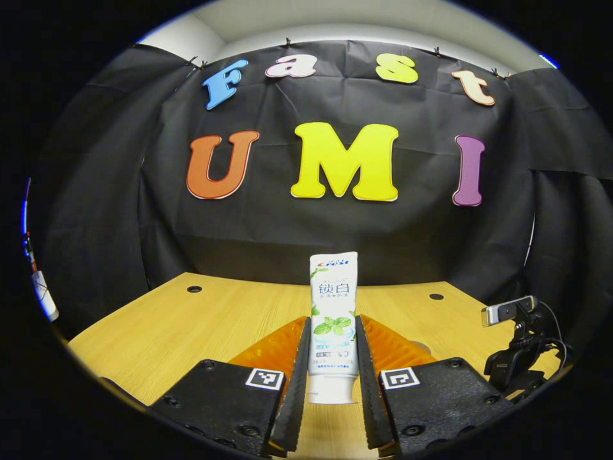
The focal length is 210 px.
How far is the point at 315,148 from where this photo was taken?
629mm

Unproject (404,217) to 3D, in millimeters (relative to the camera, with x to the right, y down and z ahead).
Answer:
(316, -49, 609)

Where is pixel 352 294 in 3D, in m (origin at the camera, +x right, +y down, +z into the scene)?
(0.029, 0.048, 0.124)

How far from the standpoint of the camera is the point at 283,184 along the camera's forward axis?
0.649 meters

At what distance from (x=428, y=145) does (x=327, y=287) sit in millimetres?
703

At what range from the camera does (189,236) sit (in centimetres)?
66.5

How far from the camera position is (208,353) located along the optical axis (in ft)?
0.979

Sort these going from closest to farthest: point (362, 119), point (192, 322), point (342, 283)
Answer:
1. point (342, 283)
2. point (192, 322)
3. point (362, 119)

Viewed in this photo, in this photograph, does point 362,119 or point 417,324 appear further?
point 362,119

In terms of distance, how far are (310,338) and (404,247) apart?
2.042ft

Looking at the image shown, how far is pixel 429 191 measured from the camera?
0.581 meters

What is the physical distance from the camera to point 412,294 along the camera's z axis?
0.585 metres

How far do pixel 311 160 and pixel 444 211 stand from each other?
497 millimetres

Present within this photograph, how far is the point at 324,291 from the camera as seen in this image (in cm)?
13.1

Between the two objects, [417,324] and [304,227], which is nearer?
[417,324]

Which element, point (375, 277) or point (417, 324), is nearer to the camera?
point (417, 324)

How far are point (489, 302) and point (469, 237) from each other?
35.6 cm

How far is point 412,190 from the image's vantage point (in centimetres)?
59.4

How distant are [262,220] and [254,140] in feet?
1.063

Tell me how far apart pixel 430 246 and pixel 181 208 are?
92.6 centimetres

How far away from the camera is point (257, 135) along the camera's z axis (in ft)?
2.127

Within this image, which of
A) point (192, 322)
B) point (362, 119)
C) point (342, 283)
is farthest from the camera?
point (362, 119)

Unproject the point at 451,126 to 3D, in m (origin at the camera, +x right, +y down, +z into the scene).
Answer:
(0.522, -0.458, 0.534)
